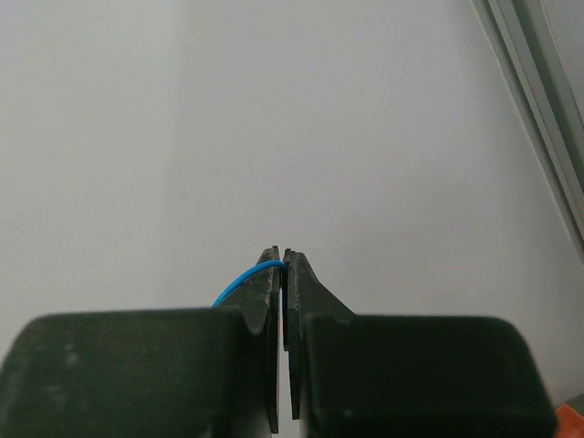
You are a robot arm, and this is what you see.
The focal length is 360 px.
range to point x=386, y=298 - 16 in
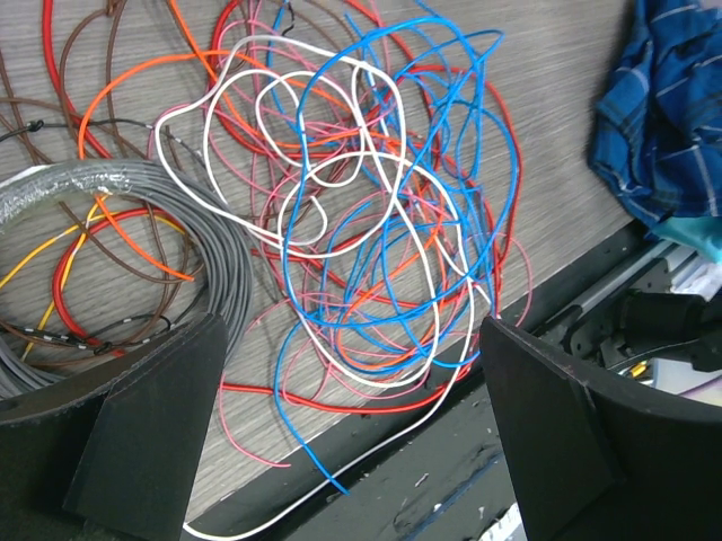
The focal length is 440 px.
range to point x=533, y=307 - 15 in
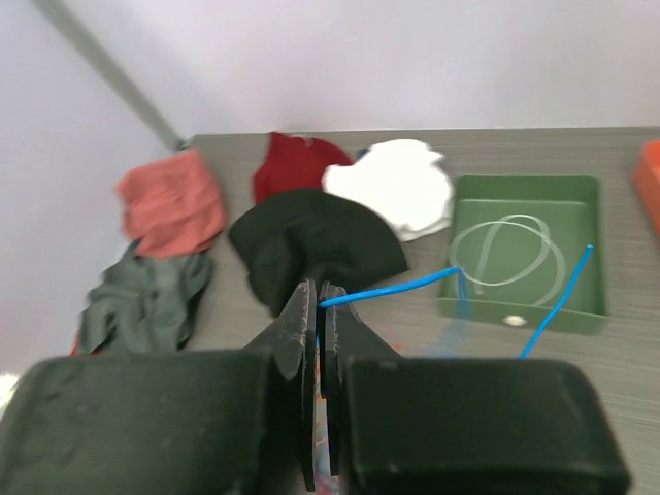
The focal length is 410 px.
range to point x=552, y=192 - 22 in
